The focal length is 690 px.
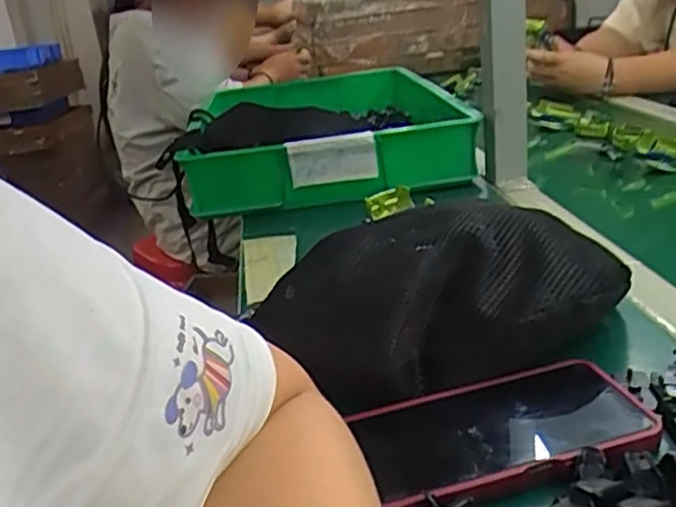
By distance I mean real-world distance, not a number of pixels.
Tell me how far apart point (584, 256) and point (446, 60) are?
1166mm

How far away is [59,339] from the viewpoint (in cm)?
21.7

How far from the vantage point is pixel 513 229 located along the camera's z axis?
45.2cm

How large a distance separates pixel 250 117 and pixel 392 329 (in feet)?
1.805

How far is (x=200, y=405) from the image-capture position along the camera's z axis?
0.262 meters

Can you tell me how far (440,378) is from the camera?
0.414 m

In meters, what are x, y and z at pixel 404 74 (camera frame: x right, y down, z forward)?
(0.102, -0.274, 1.054)

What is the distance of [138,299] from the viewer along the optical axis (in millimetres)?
256

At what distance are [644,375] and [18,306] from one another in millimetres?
360

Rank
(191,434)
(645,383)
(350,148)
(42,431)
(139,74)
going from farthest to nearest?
(139,74) → (350,148) → (645,383) → (191,434) → (42,431)

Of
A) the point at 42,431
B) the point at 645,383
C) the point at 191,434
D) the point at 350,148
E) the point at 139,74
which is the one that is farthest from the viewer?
the point at 139,74

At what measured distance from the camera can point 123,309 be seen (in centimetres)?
24.4

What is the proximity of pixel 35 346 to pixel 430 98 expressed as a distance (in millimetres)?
824

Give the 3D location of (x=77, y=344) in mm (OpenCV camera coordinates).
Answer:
(-84, 29, 222)

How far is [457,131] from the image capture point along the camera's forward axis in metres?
0.780

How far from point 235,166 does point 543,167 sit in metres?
0.576

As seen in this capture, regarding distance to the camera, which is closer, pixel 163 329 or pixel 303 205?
pixel 163 329

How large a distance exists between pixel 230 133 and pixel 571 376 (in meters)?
0.663

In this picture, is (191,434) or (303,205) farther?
(303,205)

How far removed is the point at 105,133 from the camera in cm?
143.4

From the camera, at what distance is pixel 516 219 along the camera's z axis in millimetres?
467

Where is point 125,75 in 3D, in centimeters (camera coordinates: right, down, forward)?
(-40.2, -33.7, 130.2)

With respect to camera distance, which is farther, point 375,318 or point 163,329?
point 375,318
